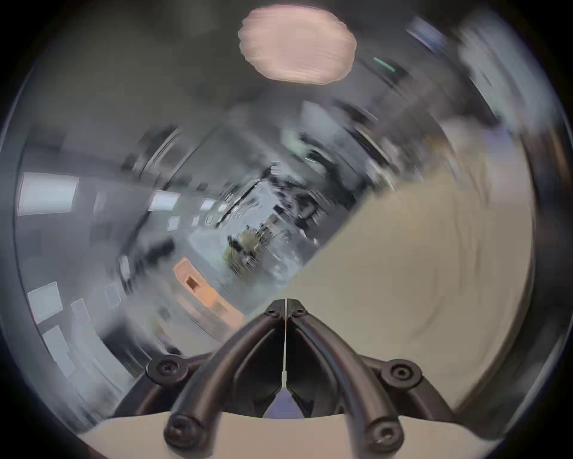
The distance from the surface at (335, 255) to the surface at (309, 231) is 10.7 feet.
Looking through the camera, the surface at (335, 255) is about 3.3 feet away.
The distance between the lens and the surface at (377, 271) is 2.0 feet.
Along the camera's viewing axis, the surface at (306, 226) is 14.4 feet out.
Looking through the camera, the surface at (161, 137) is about 7.7 feet away.
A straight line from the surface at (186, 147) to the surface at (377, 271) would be 12.9 feet long.
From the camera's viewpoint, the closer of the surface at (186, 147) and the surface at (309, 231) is the surface at (186, 147).
